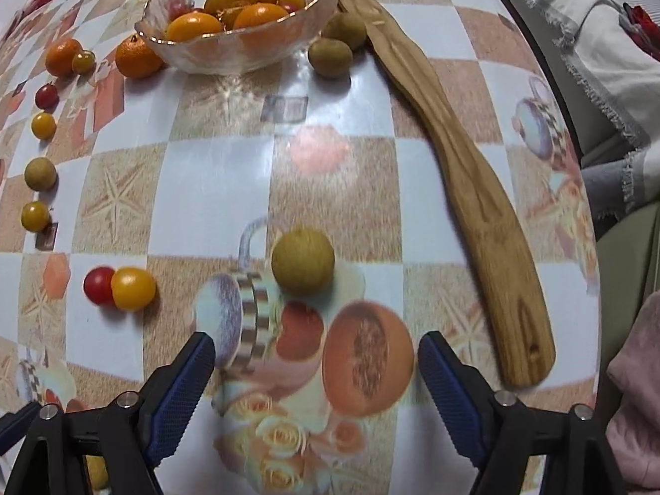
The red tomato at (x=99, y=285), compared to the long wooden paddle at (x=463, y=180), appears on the left side in the image.
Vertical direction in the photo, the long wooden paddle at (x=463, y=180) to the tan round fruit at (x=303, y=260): down.
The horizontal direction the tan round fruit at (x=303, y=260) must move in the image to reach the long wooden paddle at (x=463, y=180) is right.
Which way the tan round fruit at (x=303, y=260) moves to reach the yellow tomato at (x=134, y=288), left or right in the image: left.
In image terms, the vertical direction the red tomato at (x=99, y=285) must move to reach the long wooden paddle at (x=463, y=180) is up.
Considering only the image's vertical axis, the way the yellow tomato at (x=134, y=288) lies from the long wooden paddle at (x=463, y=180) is down.
